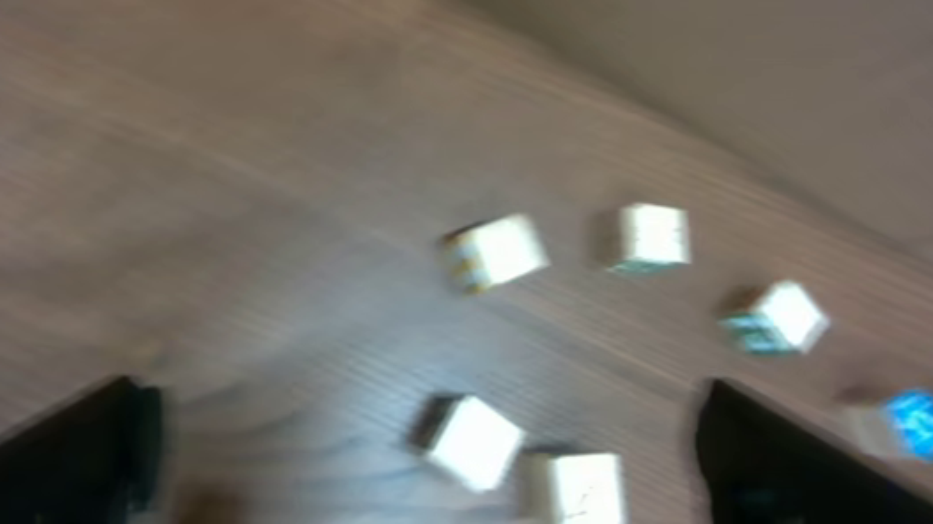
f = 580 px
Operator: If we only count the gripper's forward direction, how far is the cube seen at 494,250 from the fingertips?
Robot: about 6.8 inches
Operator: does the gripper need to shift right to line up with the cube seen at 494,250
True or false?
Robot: true
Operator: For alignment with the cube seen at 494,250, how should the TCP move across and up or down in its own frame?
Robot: right: 1.7 inches, down: 2.8 inches
